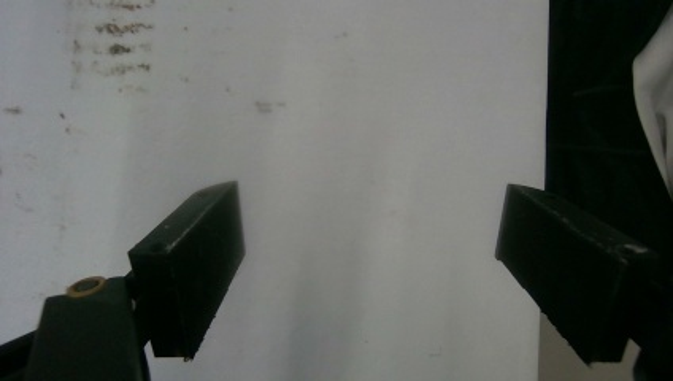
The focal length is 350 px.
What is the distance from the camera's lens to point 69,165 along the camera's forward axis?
17.6 cm

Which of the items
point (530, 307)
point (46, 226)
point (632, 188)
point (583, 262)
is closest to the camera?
point (583, 262)

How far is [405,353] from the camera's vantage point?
189mm

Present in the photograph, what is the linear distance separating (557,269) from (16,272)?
0.762ft

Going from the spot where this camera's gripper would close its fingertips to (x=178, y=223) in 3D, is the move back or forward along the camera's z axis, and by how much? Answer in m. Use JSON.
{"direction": "back", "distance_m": 0.035}

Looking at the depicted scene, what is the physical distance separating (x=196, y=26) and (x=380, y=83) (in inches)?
4.10

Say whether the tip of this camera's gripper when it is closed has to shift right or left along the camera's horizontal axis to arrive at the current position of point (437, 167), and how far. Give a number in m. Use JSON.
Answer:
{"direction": "right", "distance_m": 0.047}

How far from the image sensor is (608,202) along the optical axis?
313 mm

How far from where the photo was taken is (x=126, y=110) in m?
0.179

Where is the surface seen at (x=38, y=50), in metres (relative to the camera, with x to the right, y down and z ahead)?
(-0.154, -0.073, 0.176)

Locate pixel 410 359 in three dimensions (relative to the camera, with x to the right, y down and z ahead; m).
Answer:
(0.040, 0.093, 0.189)

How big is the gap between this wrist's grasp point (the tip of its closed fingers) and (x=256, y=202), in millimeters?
88

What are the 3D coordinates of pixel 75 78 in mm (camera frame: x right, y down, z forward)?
(-136, -58, 177)

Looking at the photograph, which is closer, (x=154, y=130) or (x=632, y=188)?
(x=154, y=130)

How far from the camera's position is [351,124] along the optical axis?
0.190 m

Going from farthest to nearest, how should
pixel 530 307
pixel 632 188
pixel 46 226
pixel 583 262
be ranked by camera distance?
pixel 632 188
pixel 530 307
pixel 46 226
pixel 583 262

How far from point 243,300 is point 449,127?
148 millimetres

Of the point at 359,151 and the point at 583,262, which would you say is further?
the point at 359,151

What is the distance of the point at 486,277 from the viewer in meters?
0.195

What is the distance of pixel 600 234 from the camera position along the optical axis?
73mm

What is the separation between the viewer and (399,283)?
19.0cm

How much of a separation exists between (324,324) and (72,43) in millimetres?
198

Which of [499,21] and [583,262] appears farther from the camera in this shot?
[499,21]

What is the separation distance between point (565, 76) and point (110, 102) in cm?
36.1

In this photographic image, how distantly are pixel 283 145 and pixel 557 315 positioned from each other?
5.66 inches

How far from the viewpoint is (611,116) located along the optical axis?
309mm

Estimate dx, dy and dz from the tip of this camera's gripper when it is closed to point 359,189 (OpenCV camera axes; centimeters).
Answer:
(0.3, -0.8, 7.6)
